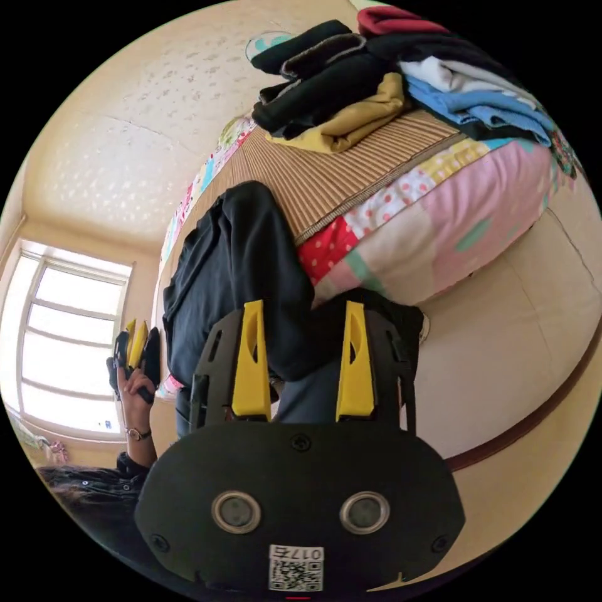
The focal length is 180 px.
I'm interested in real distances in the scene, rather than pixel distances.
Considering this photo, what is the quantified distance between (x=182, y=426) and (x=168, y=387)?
0.811ft

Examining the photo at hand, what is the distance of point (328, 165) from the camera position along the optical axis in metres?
0.208

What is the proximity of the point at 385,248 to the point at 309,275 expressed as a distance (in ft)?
0.310

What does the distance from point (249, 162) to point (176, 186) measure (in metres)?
1.293

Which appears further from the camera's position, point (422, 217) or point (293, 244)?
point (293, 244)

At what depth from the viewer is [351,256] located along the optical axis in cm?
19.0

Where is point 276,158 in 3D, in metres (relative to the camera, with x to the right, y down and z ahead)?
(-0.051, -0.326, 0.305)

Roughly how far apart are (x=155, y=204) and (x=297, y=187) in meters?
1.757

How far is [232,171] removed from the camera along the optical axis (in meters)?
0.476

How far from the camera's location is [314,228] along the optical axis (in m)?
0.198

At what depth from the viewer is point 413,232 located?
15.9 cm

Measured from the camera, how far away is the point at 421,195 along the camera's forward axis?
13.8cm

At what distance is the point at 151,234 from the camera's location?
4.461 feet

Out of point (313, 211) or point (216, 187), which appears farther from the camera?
point (216, 187)

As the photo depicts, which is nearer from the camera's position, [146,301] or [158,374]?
[158,374]

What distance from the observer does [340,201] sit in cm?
18.4

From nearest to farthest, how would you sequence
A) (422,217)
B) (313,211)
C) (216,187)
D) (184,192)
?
(422,217) → (313,211) → (216,187) → (184,192)

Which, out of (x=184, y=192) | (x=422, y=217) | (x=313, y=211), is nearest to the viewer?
(x=422, y=217)

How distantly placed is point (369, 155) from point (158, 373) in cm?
104.1

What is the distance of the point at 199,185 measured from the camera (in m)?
0.817

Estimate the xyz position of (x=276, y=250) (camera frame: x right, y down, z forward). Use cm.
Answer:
(-2.8, -6.8, 20.3)

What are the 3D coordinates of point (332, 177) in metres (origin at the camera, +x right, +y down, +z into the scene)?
(0.044, -0.174, 0.199)

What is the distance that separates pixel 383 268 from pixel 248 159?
0.526 m
